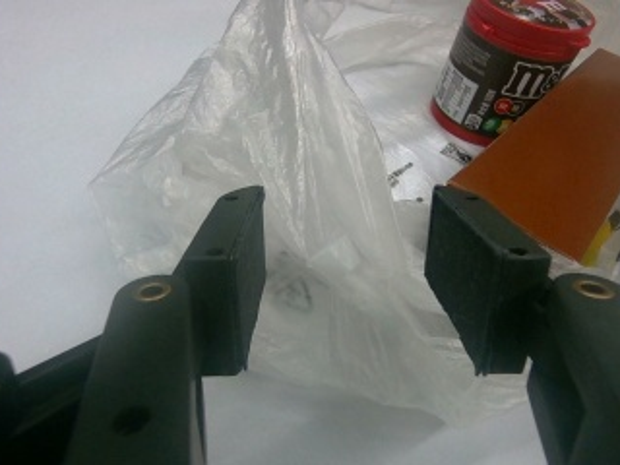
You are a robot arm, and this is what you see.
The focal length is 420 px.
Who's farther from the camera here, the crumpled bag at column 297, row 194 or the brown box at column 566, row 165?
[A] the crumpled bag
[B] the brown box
B
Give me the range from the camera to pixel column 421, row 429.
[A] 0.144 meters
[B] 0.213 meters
A
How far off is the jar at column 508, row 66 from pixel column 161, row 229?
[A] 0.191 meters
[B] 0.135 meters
A
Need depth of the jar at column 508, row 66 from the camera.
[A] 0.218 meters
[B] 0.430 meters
A
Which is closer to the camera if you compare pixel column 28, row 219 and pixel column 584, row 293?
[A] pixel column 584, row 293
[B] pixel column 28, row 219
A
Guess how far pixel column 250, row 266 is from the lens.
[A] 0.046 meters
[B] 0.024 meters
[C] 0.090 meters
C
